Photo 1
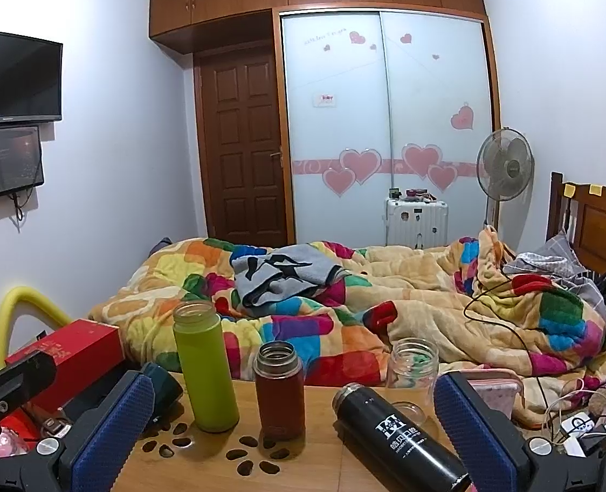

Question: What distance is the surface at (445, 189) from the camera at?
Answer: From the viewpoint of this photo, the surface at (445, 189) is 7.3 feet away.

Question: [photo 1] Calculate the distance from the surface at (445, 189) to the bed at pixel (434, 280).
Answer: The bed at pixel (434, 280) lies at a distance from the surface at (445, 189) of about 4.6 feet.

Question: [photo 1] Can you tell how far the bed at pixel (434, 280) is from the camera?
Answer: The bed at pixel (434, 280) lies at roughly 3.5 feet from the camera.

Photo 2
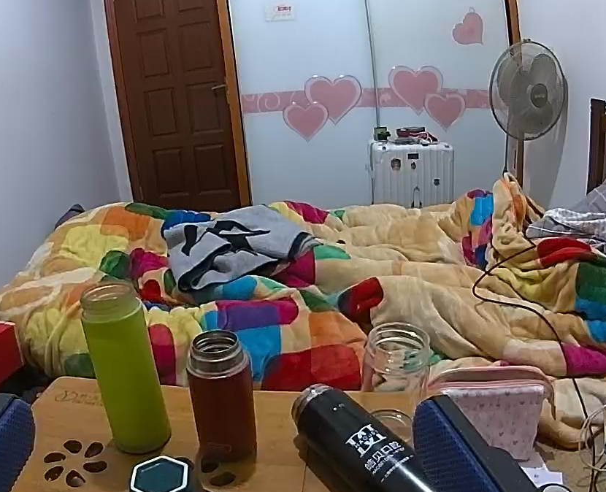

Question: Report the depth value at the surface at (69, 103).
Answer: The surface at (69, 103) appears at a camera distance of 7.8 feet.

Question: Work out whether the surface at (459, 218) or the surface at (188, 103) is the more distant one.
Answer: Depth comparison of the surface at (459, 218) and the surface at (188, 103): the farther is the surface at (188, 103).

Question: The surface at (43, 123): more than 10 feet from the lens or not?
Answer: No

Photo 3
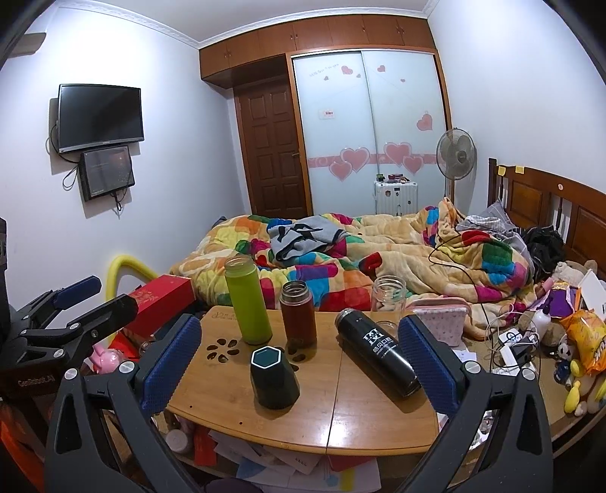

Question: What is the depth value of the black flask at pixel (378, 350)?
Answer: The black flask at pixel (378, 350) sits 1.1 feet from the camera.

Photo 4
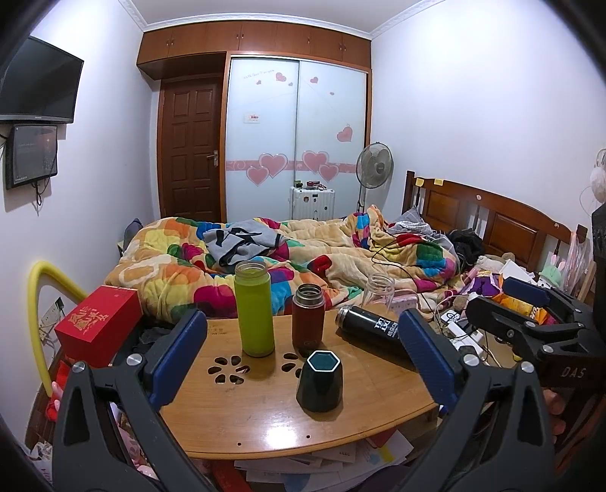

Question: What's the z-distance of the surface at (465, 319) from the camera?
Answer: The distance between the lens and the surface at (465, 319) is 2.2 feet.

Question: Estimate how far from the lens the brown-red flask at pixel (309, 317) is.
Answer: The distance between the lens and the brown-red flask at pixel (309, 317) is 1.3 feet.

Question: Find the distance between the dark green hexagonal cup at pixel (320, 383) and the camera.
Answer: The dark green hexagonal cup at pixel (320, 383) lies at roughly 0.9 feet from the camera.

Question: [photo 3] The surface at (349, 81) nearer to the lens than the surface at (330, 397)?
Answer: No

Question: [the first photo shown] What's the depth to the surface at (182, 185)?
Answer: The surface at (182, 185) appears at a camera distance of 9.3 feet.

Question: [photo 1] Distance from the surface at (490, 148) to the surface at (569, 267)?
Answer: Straight-line distance, the surface at (569, 267) to the surface at (490, 148): 3.6 feet.

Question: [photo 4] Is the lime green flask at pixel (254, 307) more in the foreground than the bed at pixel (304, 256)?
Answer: Yes

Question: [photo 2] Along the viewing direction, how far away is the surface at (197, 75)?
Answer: Relative to the camera, the surface at (197, 75) sits at a depth of 9.2 feet.

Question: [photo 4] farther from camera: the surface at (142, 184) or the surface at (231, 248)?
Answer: When the surface at (142, 184) and the surface at (231, 248) are compared by camera distance, the farther is the surface at (142, 184).

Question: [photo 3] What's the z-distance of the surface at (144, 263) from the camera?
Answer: The surface at (144, 263) lies at roughly 4.7 feet from the camera.

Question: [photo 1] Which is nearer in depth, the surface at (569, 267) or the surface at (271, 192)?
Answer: Between the surface at (569, 267) and the surface at (271, 192), the one closer to the camera is the surface at (569, 267).

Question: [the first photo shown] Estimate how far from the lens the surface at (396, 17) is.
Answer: Measured from the camera, the surface at (396, 17) is 6.3 feet away.

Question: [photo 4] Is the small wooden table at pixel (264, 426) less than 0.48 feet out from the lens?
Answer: No

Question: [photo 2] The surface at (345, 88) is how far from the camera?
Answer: The z-distance from the camera to the surface at (345, 88) is 7.4 feet.

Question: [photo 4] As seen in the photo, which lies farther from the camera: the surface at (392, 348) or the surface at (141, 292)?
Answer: Of the surface at (392, 348) and the surface at (141, 292), the one with the larger depth is the surface at (141, 292).

